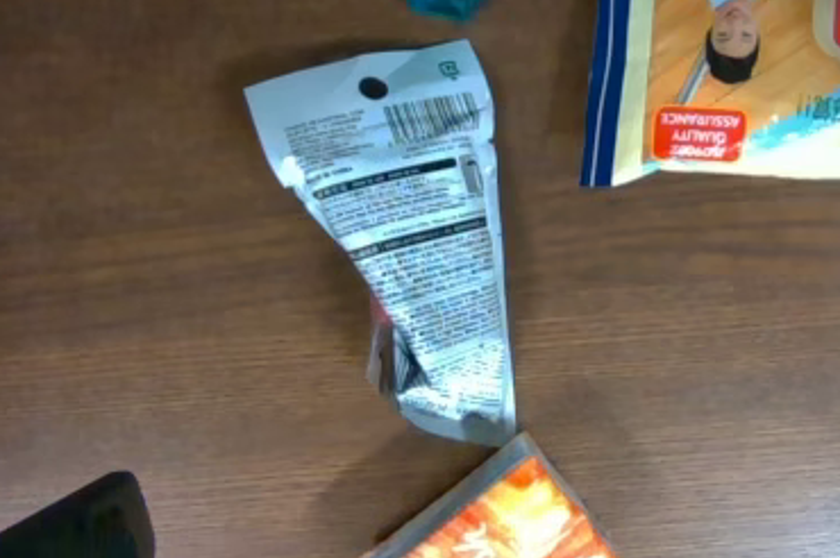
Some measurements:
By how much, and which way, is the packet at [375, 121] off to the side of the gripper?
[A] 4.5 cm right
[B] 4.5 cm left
B
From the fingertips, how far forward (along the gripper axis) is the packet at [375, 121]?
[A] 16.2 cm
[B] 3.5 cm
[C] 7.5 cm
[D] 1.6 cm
A
